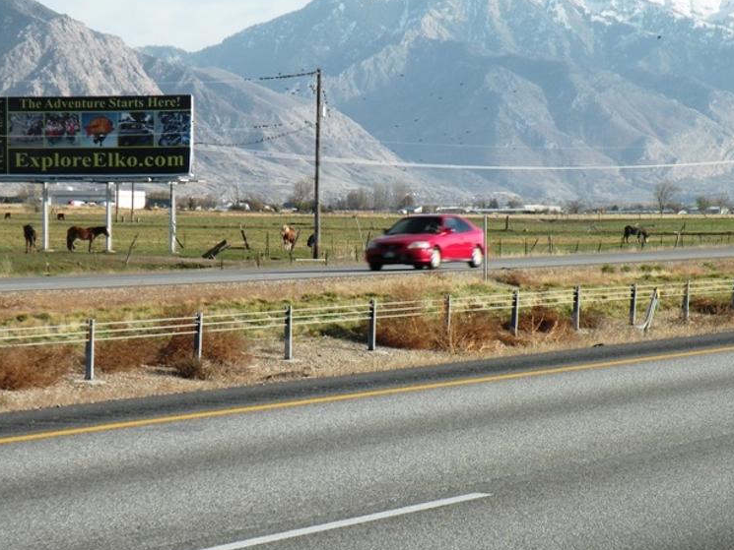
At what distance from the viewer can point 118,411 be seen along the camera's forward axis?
545 inches

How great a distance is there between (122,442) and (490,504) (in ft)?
12.6

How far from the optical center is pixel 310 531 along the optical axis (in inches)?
335

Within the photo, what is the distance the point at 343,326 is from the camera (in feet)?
84.6

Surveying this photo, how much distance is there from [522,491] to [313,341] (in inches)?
548

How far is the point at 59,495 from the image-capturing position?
9.53m

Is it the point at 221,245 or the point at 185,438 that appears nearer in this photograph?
the point at 185,438

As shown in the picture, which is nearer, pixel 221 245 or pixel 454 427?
pixel 454 427

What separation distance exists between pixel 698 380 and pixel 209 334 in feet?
25.0

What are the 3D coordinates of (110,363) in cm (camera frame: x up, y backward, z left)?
(-126, -1942, 364)

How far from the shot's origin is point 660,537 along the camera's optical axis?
853cm

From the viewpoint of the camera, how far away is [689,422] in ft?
44.6

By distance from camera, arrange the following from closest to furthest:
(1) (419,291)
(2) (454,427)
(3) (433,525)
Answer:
(3) (433,525)
(2) (454,427)
(1) (419,291)

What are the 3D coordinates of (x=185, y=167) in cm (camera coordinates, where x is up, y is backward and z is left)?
(461, -5902, 778)

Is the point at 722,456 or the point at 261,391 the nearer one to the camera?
the point at 722,456

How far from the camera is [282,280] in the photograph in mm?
35333

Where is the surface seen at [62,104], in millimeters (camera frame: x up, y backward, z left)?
(7343, -59149, 13113)

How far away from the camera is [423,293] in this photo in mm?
32584

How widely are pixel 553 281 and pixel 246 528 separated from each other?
103 ft

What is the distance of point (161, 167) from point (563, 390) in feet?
147

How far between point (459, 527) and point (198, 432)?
4.38 meters

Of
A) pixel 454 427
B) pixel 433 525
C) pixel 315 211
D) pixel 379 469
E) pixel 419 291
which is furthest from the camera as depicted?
pixel 315 211

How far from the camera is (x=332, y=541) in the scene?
8.29 metres
